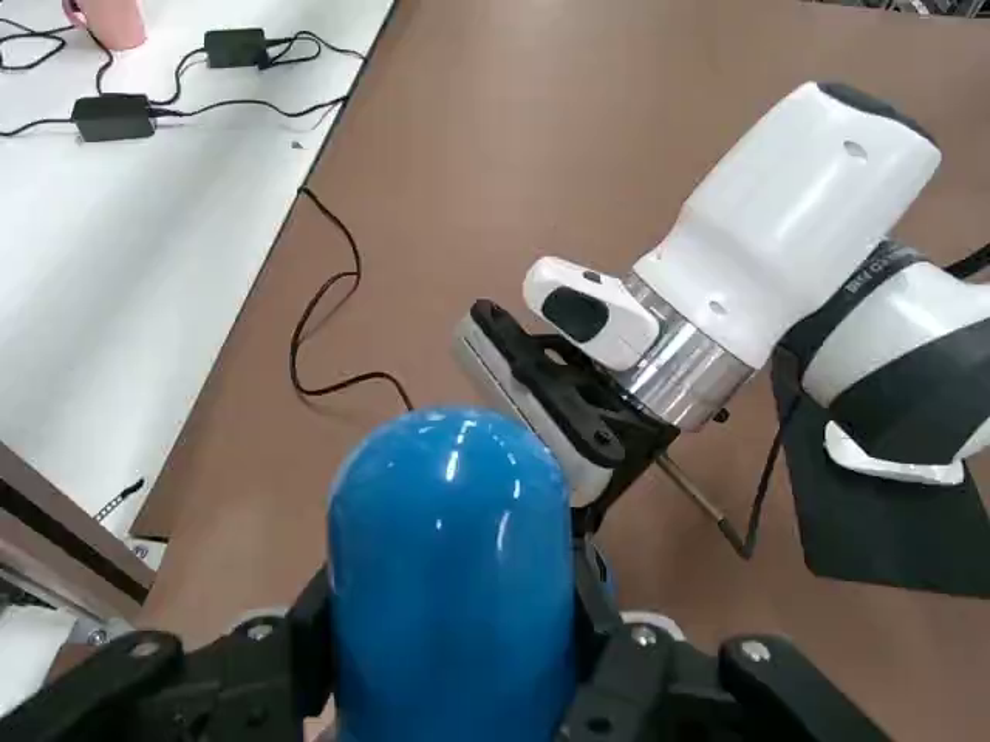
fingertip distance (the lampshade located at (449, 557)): 0.042 meters.
